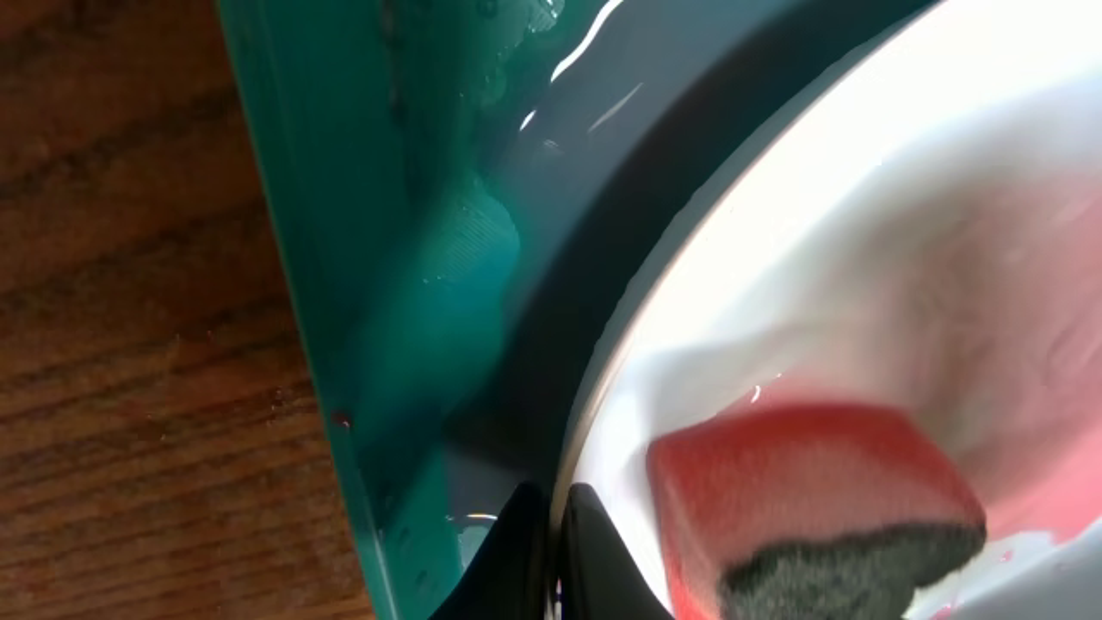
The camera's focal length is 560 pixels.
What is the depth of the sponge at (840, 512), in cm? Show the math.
Actual size ~ 5.6 cm
Opposite edges: (656, 512), (982, 512)
Size in pixels = 982 - 656 = 326 px
Depth = focal length * actual size / size in pixels = 560 * 5.6 / 326 = 9.6 cm
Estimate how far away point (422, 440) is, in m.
0.093
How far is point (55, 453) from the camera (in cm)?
8.8
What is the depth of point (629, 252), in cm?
8.7
